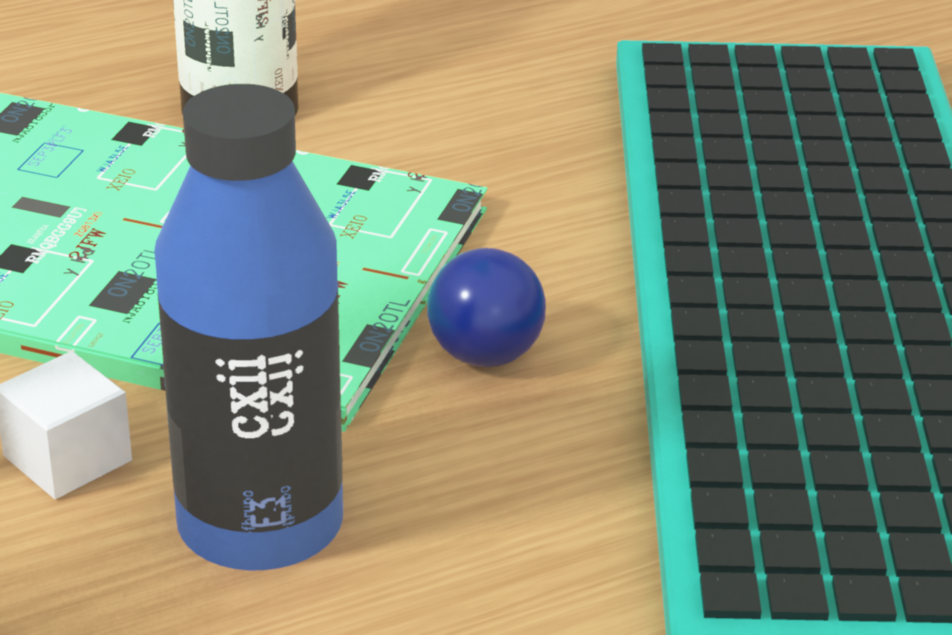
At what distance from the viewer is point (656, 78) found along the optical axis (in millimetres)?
857

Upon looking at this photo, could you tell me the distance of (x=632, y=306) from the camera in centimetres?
75.6

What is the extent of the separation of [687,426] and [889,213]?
151mm

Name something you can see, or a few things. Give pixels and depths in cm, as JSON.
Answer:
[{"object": "bottle", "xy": [250, 339], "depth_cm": 59.1}, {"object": "cube", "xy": [64, 424], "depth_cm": 65.2}]

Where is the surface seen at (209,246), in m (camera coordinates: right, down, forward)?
(-0.072, -0.019, 0.581)

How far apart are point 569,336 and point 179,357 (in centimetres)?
17.9

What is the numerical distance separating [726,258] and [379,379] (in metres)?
0.131

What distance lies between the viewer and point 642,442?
0.693 meters

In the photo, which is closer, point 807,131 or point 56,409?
point 56,409

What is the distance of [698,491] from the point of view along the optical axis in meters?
0.647

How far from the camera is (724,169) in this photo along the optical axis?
0.800m

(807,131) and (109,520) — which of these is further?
(807,131)

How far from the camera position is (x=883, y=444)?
2.188 feet

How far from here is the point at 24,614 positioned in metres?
0.622

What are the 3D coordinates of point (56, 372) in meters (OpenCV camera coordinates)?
(-0.131, 0.017, 0.670)

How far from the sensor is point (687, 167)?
0.801 m

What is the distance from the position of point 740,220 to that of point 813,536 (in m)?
0.172

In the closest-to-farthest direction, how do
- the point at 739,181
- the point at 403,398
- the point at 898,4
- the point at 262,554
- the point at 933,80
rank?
the point at 262,554 < the point at 403,398 < the point at 739,181 < the point at 933,80 < the point at 898,4
